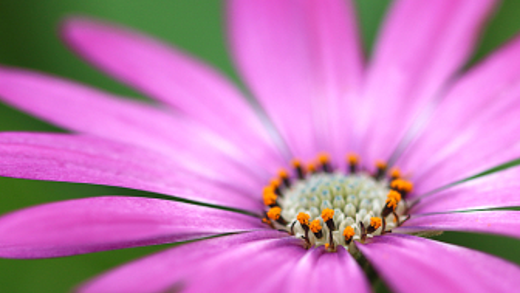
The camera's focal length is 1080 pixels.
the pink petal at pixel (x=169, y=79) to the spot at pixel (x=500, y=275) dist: 4 centimetres
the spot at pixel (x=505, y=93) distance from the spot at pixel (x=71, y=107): 4 centimetres
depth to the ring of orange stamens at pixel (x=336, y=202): 10 centimetres
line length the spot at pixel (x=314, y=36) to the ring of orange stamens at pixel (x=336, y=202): 2 centimetres
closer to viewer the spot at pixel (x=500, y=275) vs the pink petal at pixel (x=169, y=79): the spot at pixel (x=500, y=275)
